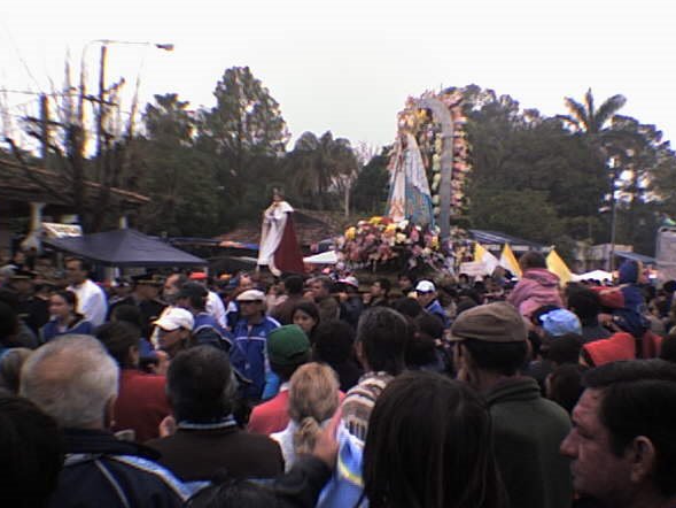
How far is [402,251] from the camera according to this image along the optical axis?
401 inches

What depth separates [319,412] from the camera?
3090 mm

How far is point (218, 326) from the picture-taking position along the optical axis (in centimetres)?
689

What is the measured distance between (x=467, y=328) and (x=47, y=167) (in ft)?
54.6

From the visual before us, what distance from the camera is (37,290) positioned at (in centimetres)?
912

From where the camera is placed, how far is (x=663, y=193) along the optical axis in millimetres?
45455

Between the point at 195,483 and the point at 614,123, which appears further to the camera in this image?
the point at 614,123

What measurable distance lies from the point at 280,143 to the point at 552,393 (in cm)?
4794

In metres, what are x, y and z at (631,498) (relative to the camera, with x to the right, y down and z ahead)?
(0.80, 0.66, 1.83)

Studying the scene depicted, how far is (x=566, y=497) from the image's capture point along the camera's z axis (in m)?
2.72

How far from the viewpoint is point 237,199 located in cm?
4787

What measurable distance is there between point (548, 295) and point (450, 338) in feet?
12.5

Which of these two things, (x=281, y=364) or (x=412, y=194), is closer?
(x=281, y=364)

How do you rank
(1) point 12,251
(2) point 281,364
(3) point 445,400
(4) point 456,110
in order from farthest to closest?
(1) point 12,251, (4) point 456,110, (2) point 281,364, (3) point 445,400

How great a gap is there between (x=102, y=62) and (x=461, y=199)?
827 cm

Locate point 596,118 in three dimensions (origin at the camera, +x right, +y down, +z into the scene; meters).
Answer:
(19.00, -9.92, 49.53)

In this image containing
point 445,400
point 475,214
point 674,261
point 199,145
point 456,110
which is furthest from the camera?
point 199,145

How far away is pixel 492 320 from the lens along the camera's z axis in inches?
118

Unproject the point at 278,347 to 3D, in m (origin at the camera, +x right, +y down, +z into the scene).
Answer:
(-0.37, 0.58, 4.21)

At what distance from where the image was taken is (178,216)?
131ft

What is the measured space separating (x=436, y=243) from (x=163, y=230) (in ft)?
97.2

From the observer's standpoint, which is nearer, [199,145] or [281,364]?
[281,364]

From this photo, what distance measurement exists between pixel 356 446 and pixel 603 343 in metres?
2.83
